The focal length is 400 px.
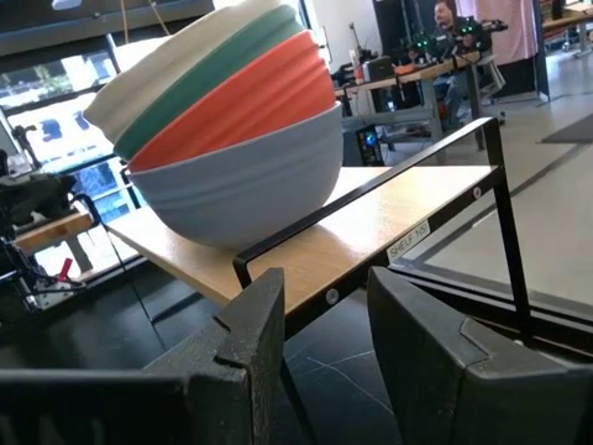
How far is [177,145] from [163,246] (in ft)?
0.372

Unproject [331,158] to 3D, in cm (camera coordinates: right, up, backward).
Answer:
(2.2, 3.9, -24.7)

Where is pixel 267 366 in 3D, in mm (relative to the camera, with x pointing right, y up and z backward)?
(-5, -25, -70)

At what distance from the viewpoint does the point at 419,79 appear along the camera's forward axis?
2.489 m

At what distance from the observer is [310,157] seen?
23.4 cm

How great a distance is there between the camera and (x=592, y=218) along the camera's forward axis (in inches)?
75.45

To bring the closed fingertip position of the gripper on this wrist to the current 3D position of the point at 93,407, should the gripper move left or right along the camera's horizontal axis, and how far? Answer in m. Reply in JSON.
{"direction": "left", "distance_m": 0.028}

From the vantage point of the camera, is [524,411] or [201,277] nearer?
[524,411]

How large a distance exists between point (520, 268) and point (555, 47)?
513.4cm

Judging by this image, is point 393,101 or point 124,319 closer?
point 124,319

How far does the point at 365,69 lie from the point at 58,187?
8.457ft

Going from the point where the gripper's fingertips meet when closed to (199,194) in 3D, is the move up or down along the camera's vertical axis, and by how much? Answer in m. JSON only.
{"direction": "up", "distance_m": 0.034}

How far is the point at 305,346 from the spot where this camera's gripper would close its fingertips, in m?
0.271

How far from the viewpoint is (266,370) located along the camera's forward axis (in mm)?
69

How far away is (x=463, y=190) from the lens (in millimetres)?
258

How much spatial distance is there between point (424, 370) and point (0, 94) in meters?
4.431

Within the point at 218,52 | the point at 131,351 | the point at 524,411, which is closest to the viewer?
the point at 524,411

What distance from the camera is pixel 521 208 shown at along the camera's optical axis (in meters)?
2.207

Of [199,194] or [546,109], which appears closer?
[199,194]

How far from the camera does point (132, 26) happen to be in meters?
3.755

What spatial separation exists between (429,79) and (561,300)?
98.57 inches

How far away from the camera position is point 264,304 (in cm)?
8.0

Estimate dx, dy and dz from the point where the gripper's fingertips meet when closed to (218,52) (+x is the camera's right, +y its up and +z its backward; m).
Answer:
(-0.049, 0.102, -0.088)

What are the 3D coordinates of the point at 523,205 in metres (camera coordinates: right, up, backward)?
(1.270, 0.094, -2.231)

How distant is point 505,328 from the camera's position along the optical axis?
1.093ft

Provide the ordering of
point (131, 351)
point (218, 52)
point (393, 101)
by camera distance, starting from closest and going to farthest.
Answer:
point (218, 52), point (131, 351), point (393, 101)

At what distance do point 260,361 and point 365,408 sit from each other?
0.826 ft
